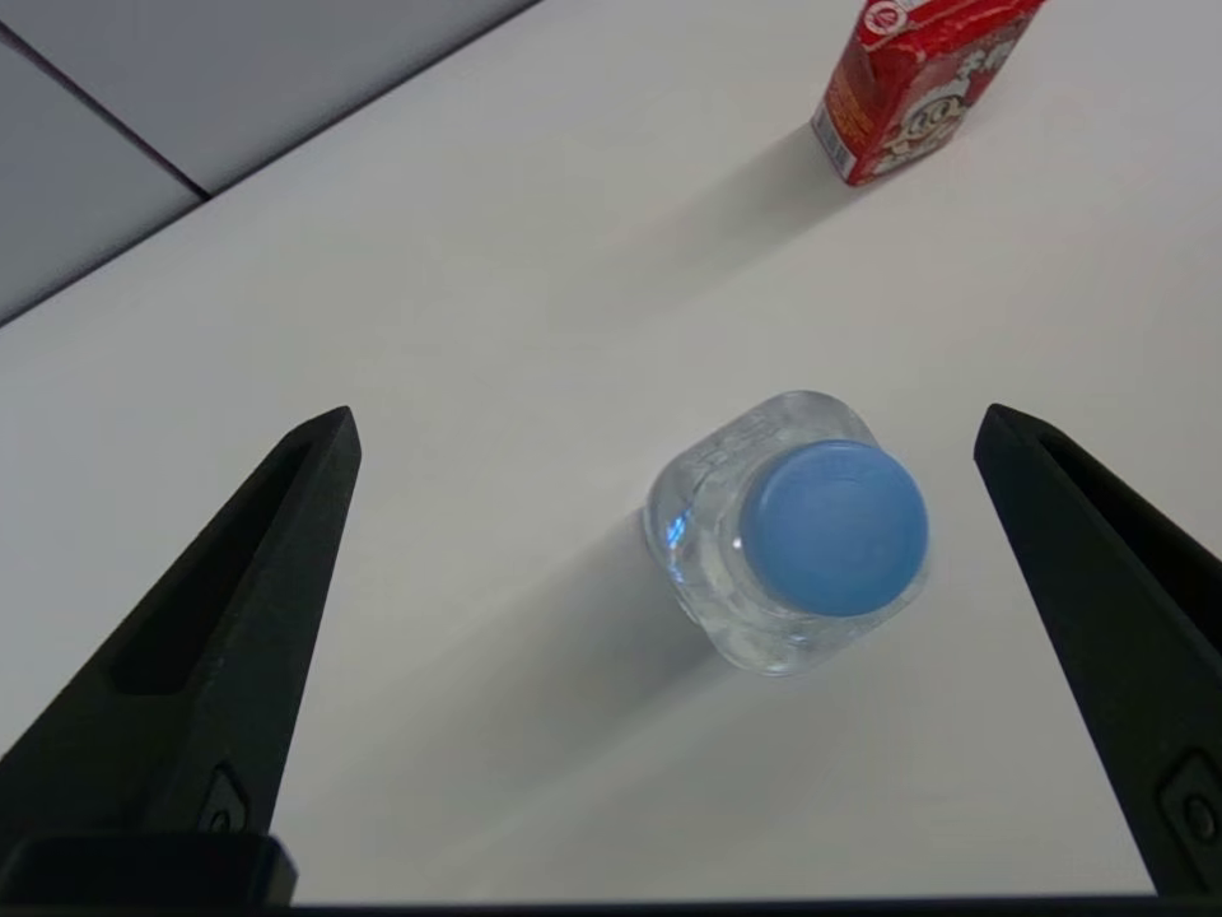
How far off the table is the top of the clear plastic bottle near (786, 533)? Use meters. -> 0.174 m
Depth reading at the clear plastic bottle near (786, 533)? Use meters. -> 0.147 m
